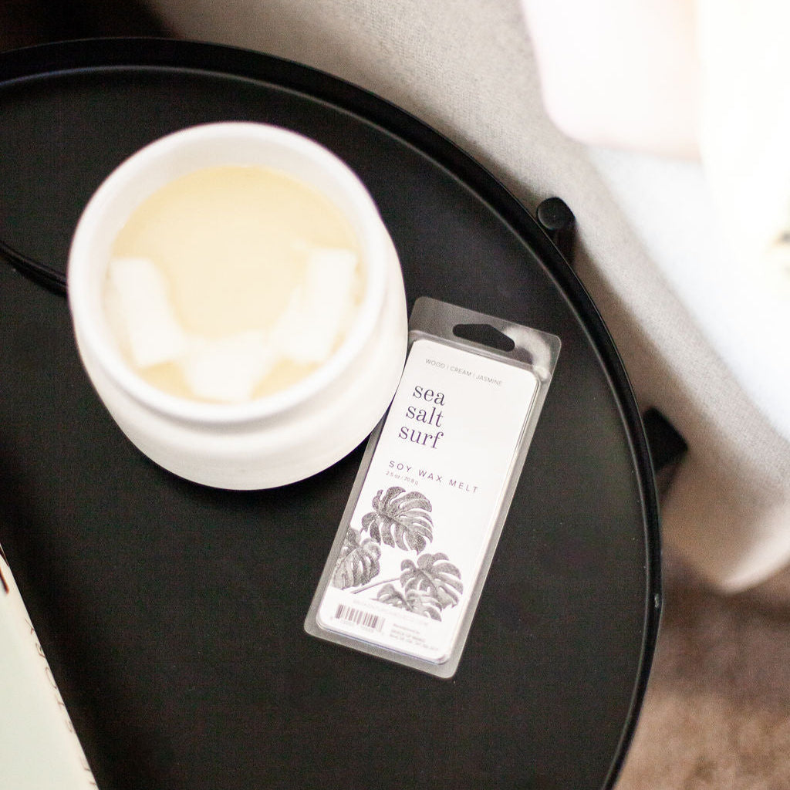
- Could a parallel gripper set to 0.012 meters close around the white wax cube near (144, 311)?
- No.
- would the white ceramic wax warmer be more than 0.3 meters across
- No.
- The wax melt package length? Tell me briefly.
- 0.149 meters end to end.
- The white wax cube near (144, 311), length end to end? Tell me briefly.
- Probably 0.041 meters.
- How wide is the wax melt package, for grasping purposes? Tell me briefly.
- 0.064 meters, roughly.
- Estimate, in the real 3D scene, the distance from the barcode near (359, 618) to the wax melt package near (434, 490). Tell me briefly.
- ~0.061 meters
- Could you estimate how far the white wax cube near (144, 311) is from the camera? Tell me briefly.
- Roughly 0.446 meters from the viewpoint.
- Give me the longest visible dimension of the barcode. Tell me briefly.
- Maybe 0.020 meters.
